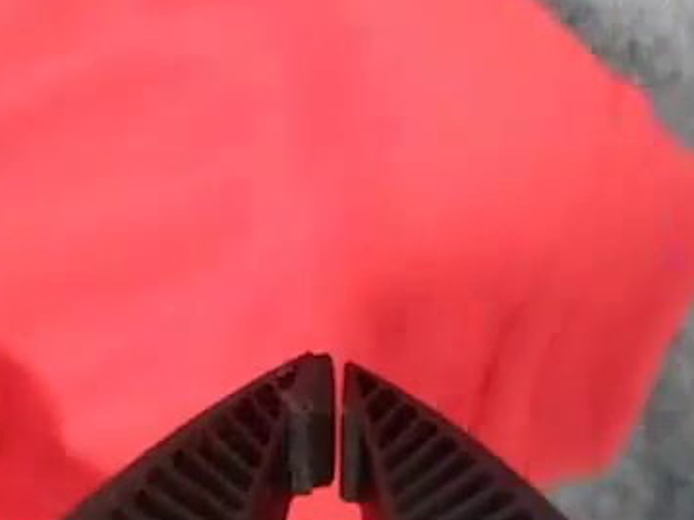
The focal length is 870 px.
How distant is point column 352, row 250 from point column 62, row 490? Measure in millimeters. Roughly is fine. Answer: Approximately 70 mm.
Which of point column 62, row 490 and point column 530, row 509 is at the front, depth-wise? Answer: Point column 530, row 509.
distance camera point column 105, row 76
Measure in millimeters. Roughly is fine. Answer: Approximately 154 mm.
I need the actual distance from point column 269, row 281 to point column 207, row 72, not the on-screen one. Measure in millimeters. Roughly is fine. Answer: Approximately 40 mm.
How far from the camera would you say point column 229, row 337 is? Measure in millimeters. Roughly is fine. Answer: Approximately 167 mm.
Guess how far point column 269, row 281 is from the lens. Measure in millimeters. Roughly is fine. Answer: Approximately 166 mm.
is the camera less than 300 mm away from point column 207, row 72
(yes/no) Answer: Yes.
